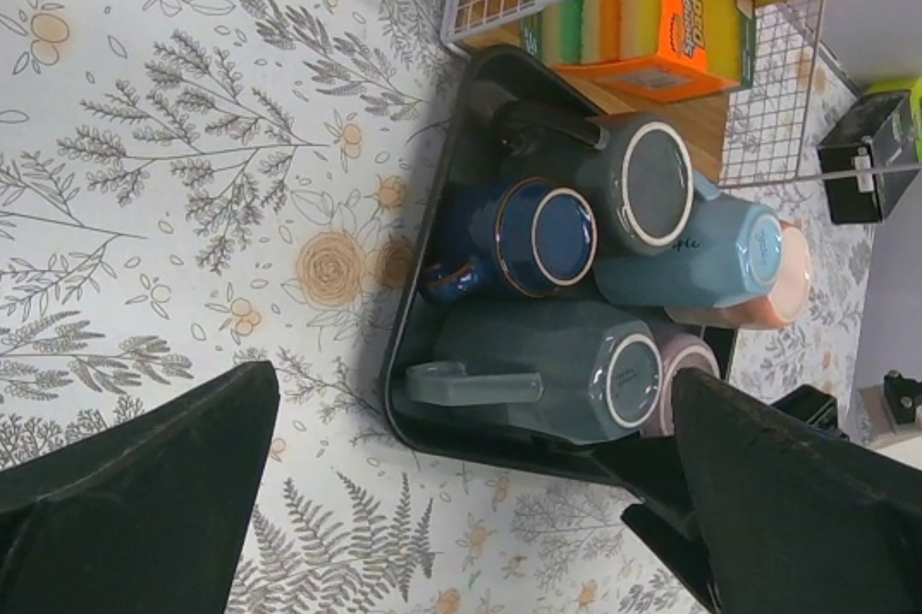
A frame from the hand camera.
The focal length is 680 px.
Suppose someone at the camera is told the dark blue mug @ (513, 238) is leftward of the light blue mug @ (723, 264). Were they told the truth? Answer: yes
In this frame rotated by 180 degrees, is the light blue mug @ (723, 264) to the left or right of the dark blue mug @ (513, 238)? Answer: left
